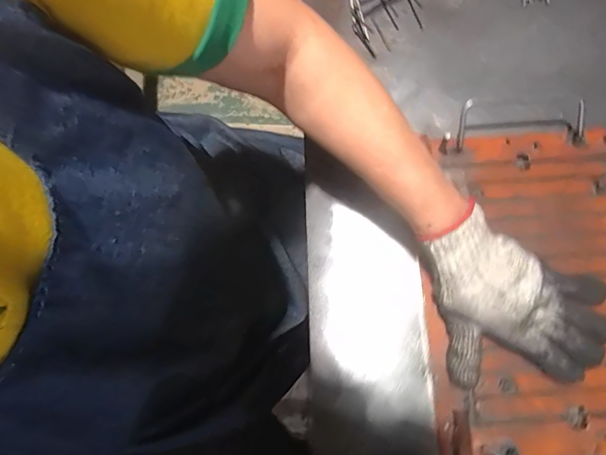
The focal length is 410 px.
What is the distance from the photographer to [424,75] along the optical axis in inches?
17.83

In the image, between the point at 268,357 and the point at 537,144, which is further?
the point at 268,357

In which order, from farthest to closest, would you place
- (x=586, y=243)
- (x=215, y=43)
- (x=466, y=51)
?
(x=466, y=51)
(x=586, y=243)
(x=215, y=43)

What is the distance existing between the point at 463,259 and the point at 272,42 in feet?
0.71

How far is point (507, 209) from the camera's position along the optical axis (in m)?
0.39

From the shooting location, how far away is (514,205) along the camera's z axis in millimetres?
390

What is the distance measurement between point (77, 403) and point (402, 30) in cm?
47.3

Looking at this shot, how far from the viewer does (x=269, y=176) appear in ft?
1.78

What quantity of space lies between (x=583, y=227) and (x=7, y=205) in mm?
443

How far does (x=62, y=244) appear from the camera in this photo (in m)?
0.21

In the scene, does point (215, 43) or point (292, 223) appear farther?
point (292, 223)

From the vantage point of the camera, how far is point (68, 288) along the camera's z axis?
0.696 feet

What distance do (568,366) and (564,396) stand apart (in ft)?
0.10

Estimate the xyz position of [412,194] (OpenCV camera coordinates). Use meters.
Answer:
(0.086, -0.026, 0.312)

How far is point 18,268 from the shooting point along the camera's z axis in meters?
0.19

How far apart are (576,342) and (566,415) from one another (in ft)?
0.21

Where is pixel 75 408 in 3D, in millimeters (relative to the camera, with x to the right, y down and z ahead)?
(-113, 91, 225)

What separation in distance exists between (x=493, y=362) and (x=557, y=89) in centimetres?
30.8

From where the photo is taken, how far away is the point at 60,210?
20.3 cm

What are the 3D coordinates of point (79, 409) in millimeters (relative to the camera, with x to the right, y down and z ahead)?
(-113, 93, 228)

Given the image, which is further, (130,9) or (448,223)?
(448,223)

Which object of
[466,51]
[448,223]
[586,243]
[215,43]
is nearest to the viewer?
[215,43]

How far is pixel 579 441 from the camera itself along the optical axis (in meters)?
0.33
